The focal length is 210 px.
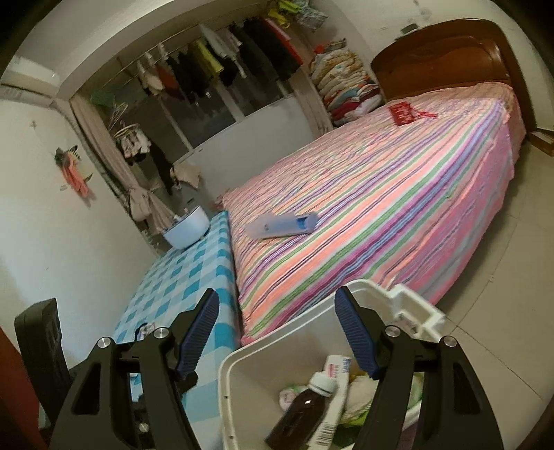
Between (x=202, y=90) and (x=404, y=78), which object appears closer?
(x=404, y=78)

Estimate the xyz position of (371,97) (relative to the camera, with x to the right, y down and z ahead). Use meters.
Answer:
(1.102, -1.608, 1.921)

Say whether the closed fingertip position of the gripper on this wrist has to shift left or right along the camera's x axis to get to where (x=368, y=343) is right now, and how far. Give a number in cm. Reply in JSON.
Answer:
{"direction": "right", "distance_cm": 3.6}

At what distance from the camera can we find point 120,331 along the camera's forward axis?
52.7 centimetres

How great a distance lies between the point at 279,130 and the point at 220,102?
910 millimetres

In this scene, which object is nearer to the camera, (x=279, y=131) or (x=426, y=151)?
(x=426, y=151)

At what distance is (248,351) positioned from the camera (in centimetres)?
23.2

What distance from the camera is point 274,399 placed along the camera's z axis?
25.0 centimetres

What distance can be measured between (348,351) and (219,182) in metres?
2.702

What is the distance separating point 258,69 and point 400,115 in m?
2.053

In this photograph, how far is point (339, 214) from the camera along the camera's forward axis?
0.395 meters

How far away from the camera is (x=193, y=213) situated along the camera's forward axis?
842 mm

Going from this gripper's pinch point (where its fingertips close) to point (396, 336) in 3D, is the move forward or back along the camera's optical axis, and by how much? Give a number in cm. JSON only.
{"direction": "back", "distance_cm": 5.9}

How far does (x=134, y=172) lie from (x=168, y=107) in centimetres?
104.2

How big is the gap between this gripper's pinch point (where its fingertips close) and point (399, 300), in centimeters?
13.8

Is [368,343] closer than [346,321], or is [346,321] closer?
[368,343]

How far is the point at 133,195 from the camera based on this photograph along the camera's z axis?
1.545m

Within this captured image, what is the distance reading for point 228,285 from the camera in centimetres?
44.7

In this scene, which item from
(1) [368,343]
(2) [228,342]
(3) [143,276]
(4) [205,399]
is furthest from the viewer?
(3) [143,276]

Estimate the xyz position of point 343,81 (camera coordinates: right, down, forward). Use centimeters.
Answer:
(77.2, -178.1, 189.6)

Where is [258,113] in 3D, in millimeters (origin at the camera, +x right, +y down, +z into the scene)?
(-252, -1652, 2540)

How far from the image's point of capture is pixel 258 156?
2.711 m

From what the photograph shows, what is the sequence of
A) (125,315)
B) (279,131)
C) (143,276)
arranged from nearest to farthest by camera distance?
1. (125,315)
2. (143,276)
3. (279,131)

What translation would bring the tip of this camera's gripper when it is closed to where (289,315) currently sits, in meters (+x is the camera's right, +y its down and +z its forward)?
(0.020, 0.092, 0.197)

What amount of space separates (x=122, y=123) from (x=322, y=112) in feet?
7.895

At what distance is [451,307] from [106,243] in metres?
1.759

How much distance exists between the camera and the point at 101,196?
121.3cm
